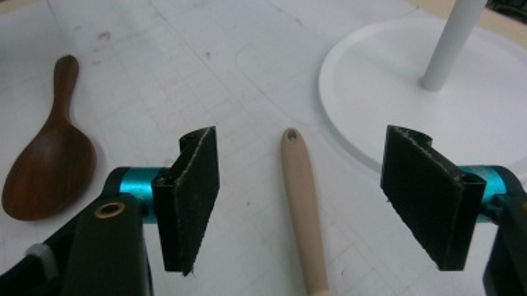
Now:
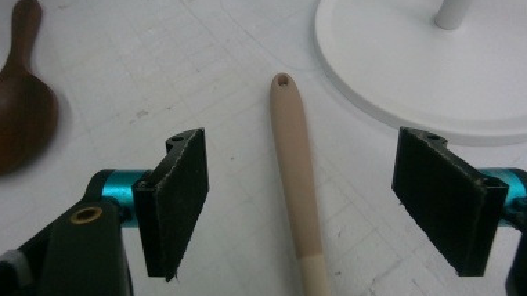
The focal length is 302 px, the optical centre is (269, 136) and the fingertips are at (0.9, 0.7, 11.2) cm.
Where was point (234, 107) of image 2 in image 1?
[249, 157]
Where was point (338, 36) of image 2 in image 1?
[338, 95]
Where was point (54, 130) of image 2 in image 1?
[92, 176]
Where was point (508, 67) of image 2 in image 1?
[484, 124]
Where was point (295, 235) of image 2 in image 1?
[305, 271]
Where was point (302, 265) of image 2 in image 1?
out of view
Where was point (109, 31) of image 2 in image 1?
[138, 85]
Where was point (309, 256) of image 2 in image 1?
[317, 292]
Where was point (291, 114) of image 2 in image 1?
[299, 165]
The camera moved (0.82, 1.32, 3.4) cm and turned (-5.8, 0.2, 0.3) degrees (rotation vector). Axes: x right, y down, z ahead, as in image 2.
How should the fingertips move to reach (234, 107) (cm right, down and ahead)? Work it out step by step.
Same point in image 1: (249, 157)
Lens distortion: small
With the camera's turn undone = (249, 157) rotated by (5.8, -0.2, -0.3) degrees = (248, 127)
Parallax in y = 127 - 107 = 20 px
Pixels from centre = 127 - 136 = -9 px
Depth = (focal length * move down - pixels from centre * move ahead) / parallax = (302 * 1.32 - (-9) * 3.4) / 20 = (398.64 - (-30.6)) / 20 = 429.24 / 20 = 21.5 cm
Right of the camera = (x - centre x) * depth / focal length = (234 - 269) * 21.5 / 302 = -2.5 cm
Down from the camera = (y - centre y) * depth / focal length = (107 - 136) * 21.5 / 302 = -2.1 cm
Offset = (right, down, depth) - fingertips = (-2.5, -2.1, 21.5) - (0.9, 0.7, 11.2) = (-3.4, -2.8, 10.3) cm
Would closing now pinch that exact spot? no
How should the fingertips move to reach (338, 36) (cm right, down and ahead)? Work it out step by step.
Same point in image 1: (338, 95)
Lens distortion: small
With the camera's turn undone = (338, 95) rotated by (5.8, -0.2, -0.3) degrees = (338, 63)
Parallax in y = 63 - 36 = 27 px
Pixels from centre = 63 - 136 = -73 px
Depth = (focal length * move down - pixels from centre * move ahead) / parallax = (302 * 1.32 - (-73) * 3.4) / 27 = (398.64 - (-248.2)) / 27 = 646.84 / 27 = 24.0 cm
Right of the camera = (x - centre x) * depth / focal length = (338 - 269) * 24.0 / 302 = 5.5 cm
Down from the camera = (y - centre y) * depth / focal length = (36 - 136) * 24.0 / 302 = -7.9 cm
Offset = (right, down, depth) - fingertips = (5.5, -7.9, 24.0) - (0.9, 0.7, 11.2) = (4.6, -8.6, 12.8) cm
Would closing now pinch that exact spot? no
